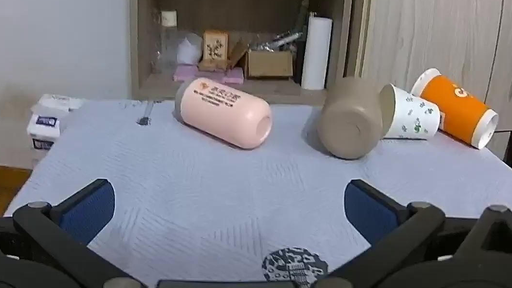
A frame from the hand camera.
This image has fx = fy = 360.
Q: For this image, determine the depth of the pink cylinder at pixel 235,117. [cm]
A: Approx. 39.7 centimeters.
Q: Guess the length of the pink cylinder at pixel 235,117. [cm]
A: Approx. 12.5 centimeters.
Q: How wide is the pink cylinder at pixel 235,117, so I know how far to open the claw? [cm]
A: Approx. 5.9 centimeters.
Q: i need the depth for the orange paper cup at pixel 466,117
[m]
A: Approx. 0.431 meters.
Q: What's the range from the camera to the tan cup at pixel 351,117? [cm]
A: Approx. 37.7 centimeters.
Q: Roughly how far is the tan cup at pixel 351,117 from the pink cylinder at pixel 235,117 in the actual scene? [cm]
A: Approx. 12.7 centimeters.
